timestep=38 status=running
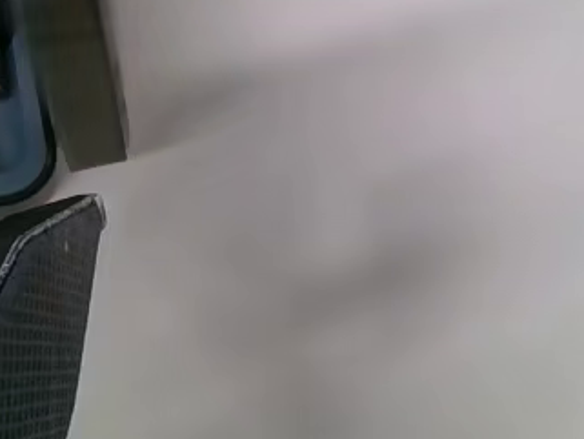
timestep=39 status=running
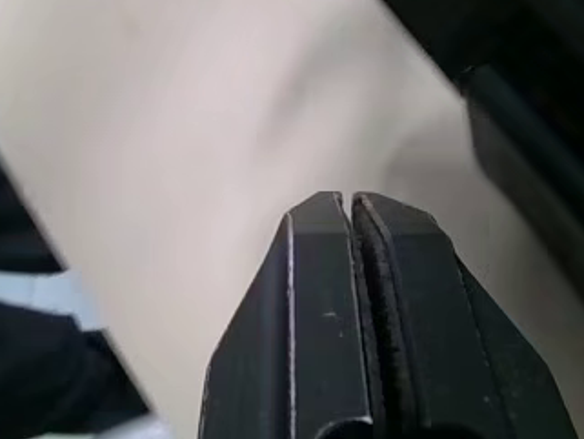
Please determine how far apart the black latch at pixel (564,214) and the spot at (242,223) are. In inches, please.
About 2.6 in
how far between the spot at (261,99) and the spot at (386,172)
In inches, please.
About 1.3 in
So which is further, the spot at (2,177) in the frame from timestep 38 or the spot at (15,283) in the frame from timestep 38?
The spot at (2,177) in the frame from timestep 38
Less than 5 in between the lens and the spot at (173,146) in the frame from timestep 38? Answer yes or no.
No
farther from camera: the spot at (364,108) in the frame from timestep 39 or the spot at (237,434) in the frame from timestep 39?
The spot at (364,108) in the frame from timestep 39
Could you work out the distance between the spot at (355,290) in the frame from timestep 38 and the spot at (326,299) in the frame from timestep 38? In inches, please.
About 0.3 in
